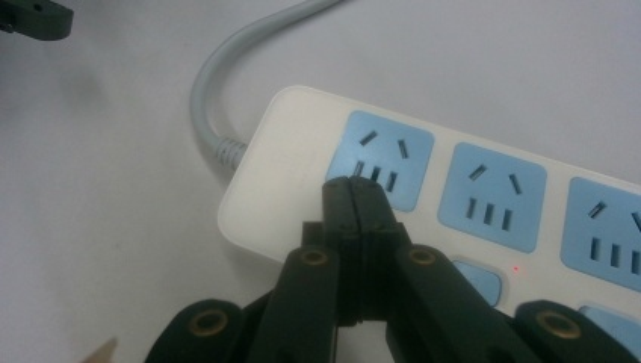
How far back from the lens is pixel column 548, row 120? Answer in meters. 0.161 m
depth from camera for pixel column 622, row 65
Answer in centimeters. 17.0 cm
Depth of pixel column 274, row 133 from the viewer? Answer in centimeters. 13.0 cm
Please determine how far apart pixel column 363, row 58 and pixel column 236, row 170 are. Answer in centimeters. 9.8 cm
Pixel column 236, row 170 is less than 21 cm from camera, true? yes
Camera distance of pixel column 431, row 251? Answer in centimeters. 7.3 cm
